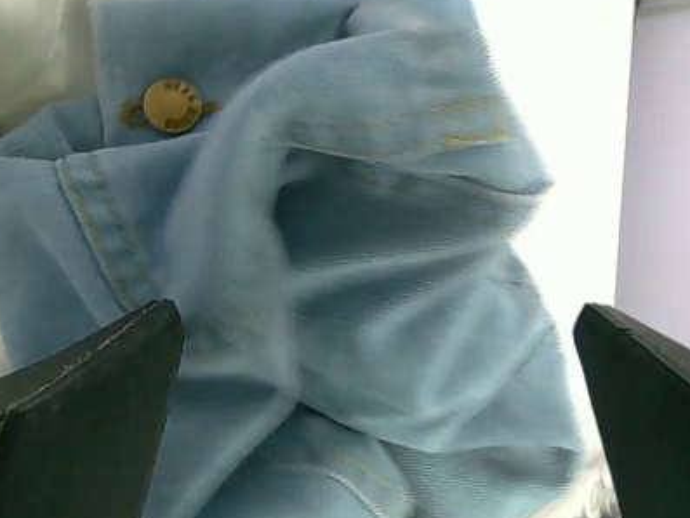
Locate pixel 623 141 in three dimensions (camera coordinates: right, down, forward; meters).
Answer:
(0.357, -0.151, 0.841)

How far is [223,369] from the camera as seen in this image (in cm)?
16.6

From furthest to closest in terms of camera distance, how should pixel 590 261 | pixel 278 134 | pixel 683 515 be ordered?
pixel 590 261 > pixel 278 134 > pixel 683 515

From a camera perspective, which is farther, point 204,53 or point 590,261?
point 590,261

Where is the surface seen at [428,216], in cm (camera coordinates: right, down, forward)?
(2.1, -1.1, 17.3)

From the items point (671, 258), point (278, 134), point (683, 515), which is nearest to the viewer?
point (683, 515)

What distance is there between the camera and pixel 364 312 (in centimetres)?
17.9

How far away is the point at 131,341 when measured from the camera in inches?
4.85

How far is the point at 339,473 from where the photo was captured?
18.1cm

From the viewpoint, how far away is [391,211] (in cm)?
17.3

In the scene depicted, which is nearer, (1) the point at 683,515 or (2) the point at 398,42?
(1) the point at 683,515

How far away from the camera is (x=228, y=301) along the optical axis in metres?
0.160

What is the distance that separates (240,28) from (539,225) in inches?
19.83

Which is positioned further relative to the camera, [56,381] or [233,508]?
[233,508]

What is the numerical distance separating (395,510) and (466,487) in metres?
0.035

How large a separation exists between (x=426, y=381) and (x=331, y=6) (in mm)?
136

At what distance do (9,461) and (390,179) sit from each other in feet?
0.359

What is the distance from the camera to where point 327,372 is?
0.597 ft

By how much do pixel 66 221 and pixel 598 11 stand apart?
758mm

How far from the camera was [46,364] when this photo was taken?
10.8cm

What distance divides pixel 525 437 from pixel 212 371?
126mm

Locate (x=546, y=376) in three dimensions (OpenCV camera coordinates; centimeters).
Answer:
(7.3, 4.3, 24.3)

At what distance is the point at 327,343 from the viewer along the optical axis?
0.179m
